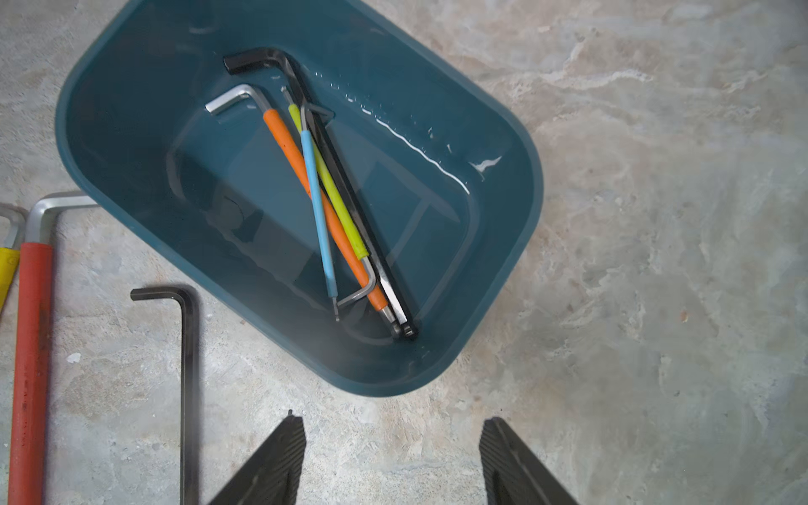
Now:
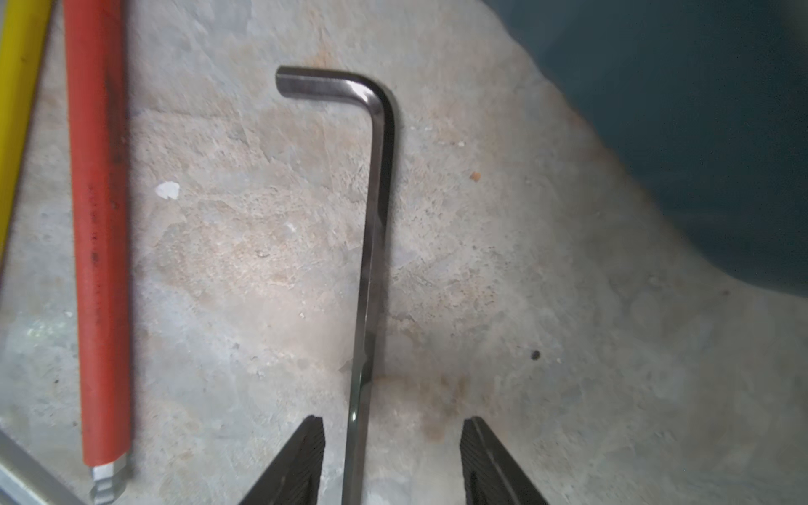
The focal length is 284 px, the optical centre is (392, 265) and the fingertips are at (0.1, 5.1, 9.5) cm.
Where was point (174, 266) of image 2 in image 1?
[75, 401]
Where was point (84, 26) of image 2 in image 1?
[28, 286]
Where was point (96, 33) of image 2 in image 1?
[36, 288]
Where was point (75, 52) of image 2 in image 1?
[22, 298]
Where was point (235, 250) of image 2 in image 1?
[113, 384]
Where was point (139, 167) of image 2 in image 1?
[57, 348]
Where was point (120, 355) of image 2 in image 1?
[36, 465]
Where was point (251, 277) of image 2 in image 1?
[122, 398]
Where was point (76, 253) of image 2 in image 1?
[13, 405]
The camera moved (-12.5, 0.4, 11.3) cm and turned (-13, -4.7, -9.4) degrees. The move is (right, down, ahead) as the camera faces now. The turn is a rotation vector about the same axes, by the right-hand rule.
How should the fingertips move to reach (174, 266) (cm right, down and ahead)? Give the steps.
Match in image 1: (75, 401)
Lens distortion: small
Corrected for the turn = (75, 401) rotated by (13, 4.7, 9.4) degrees = (128, 278)
Parallax in x = 128 - 174 = -46 px
Pixels from centre = 128 - 392 = -264 px
Depth = (focal length · move right - pixels from centre · move ahead) / parallax = (284 · (-12.5) - (-264) · 11.3) / (-46) = (-3550 - (-2983.2)) / (-46) = -566.8 / (-46) = 12.3 cm
Right of the camera = (x - centre x) · depth / focal length = (174 - 392) · 12.3 / 284 = -9.4 cm
Down from the camera = (y - centre y) · depth / focal length = (266 - 265) · 12.3 / 284 = 0.0 cm
From the fingertips = (right, down, depth) - fingertips = (-9.4, 0.0, 12.3) - (0.1, 5.1, 9.5) = (-9.5, -5.1, 2.8) cm
Between the fingers? no
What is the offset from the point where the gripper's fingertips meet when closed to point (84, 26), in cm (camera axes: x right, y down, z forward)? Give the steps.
Match in image 1: (28, 286)
Lens distortion: small, but non-square pixels can throw off triangulation
Depth ≈ 9.8 cm
Right of the camera ≈ -10.6 cm
Down from the camera ≈ -7.7 cm
From the fingertips = (right, down, depth) - fingertips = (-10.6, -7.7, 9.8) - (0.1, 5.1, 9.5) = (-10.7, -12.8, 0.3) cm
Between the fingers? no
